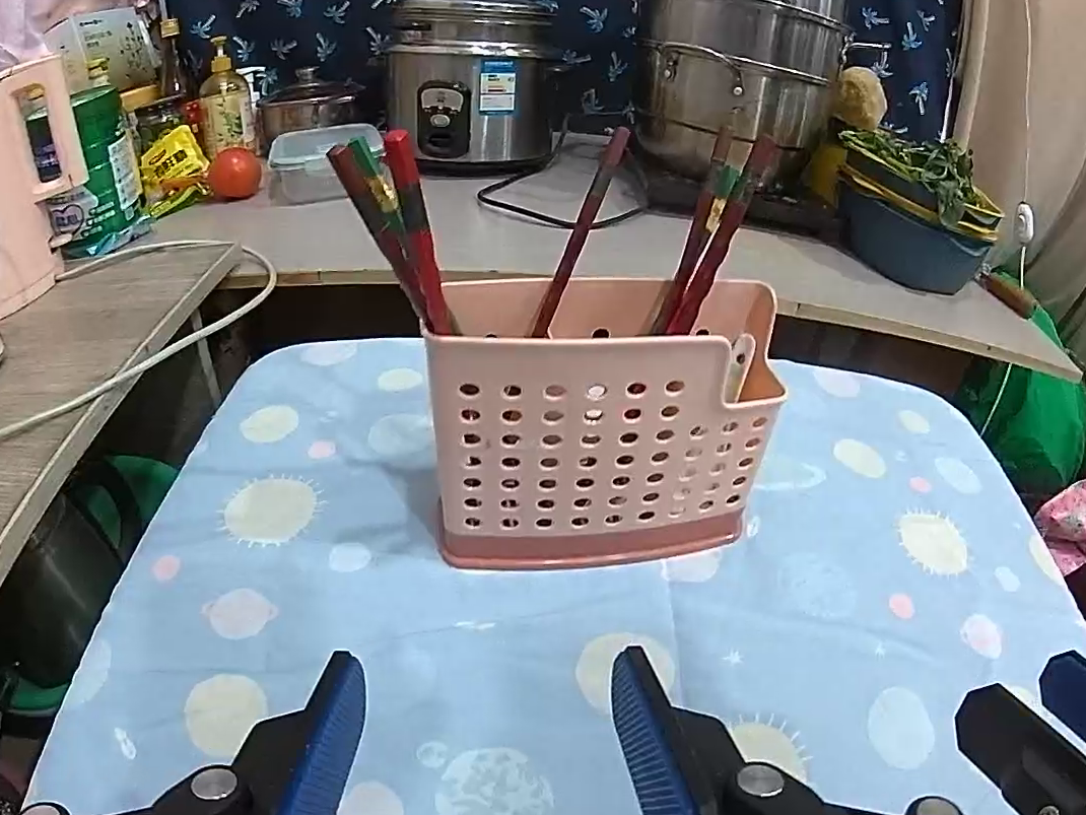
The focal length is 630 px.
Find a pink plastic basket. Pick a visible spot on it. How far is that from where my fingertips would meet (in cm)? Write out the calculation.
Where the fingertips would meet: pixel (484, 660), depth ≈ 13.1 cm
Pink plastic basket: pixel (587, 447), depth ≈ 29.8 cm
Ahead = object depth − fingertip depth = 29.8 − 13.1 = 16.7 cm
Right of the fingertips ≈ 4.9 cm
Down from the fingertips ≈ -5.9 cm
Distance = √(ahead² + right² + down²) = √(16.7² + 4.9² + (-5.9)²) = 18.4 cm
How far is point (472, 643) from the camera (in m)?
0.318
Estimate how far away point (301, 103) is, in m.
0.807
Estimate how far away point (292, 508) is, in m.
0.387
